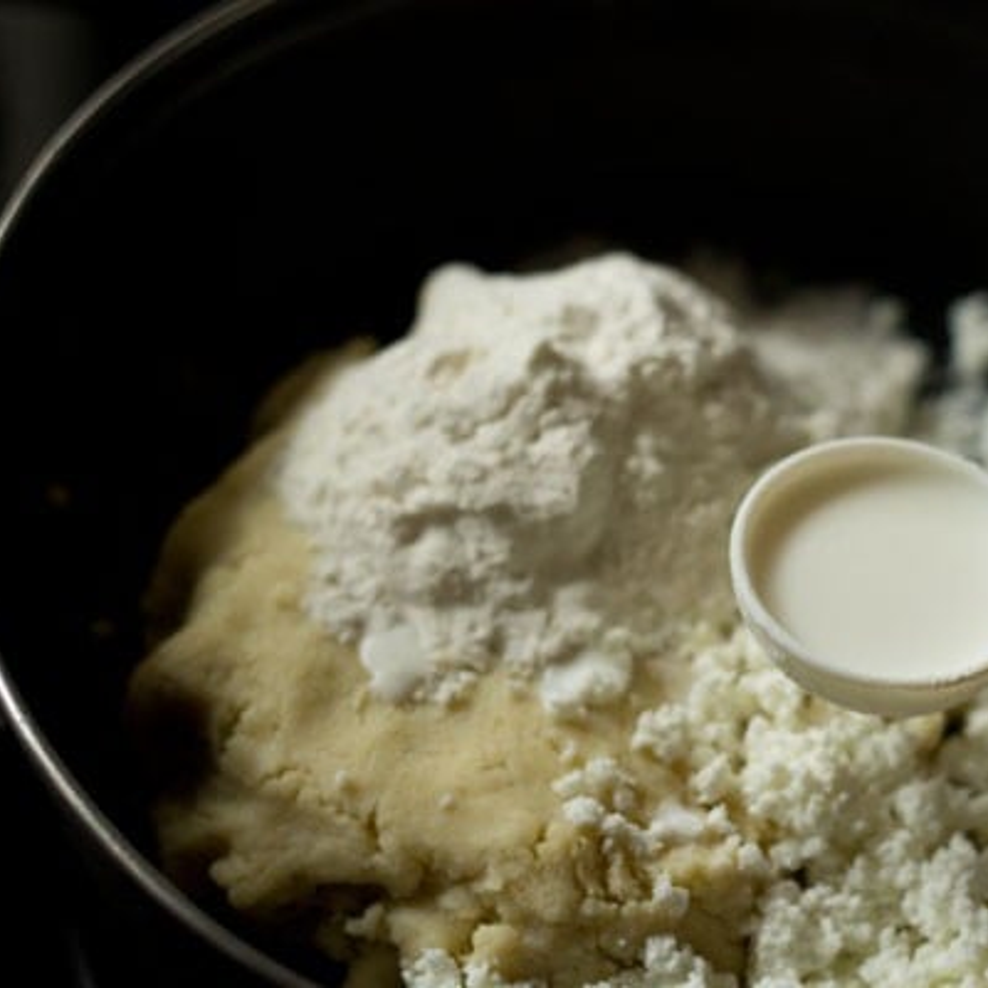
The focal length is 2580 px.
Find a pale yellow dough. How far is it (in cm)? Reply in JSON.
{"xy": [386, 779], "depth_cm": 38.7}
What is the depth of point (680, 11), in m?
0.466
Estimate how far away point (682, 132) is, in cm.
48.3
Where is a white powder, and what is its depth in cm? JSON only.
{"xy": [561, 468], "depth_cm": 40.2}
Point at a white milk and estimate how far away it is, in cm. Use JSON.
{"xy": [890, 569], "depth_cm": 39.3}
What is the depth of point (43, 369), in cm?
42.3
